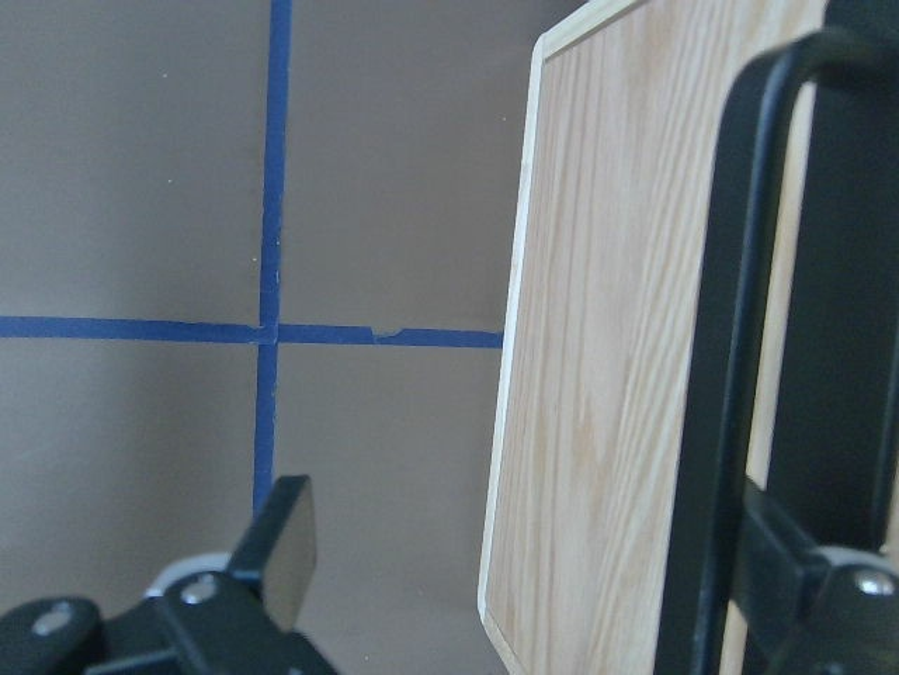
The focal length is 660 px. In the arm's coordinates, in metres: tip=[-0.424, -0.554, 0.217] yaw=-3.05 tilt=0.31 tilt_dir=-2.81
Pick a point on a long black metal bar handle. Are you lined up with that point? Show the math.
Long black metal bar handle: at (832, 56)
Going straight down, the gripper lands at: (378, 359)
Offset right in the picture ≈ 0.056 m
Offset up in the picture ≈ 0.096 m
Picture right, in the arm's axes = (cos(yaw), sin(yaw)) = (cos(-3.05), sin(-3.05)) = (-0.996, -0.091)
Picture up, in the arm's axes = (-sin(yaw), cos(yaw)) = (0.091, -0.996)
Move = offset right × picture right + offset up × picture up = 0.056 × (-0.996, -0.091) + 0.096 × (0.091, -0.996) = (-0.047, -0.101) m
Target = tip + move = (-0.424, -0.554) + (-0.047, -0.101) = (-0.471, -0.655) m
Distance to move = √((-0.047)² + (-0.101)²) = 0.111 m
Lined up (within 0.02 m)? 0.111 ≥ 0.02, so no
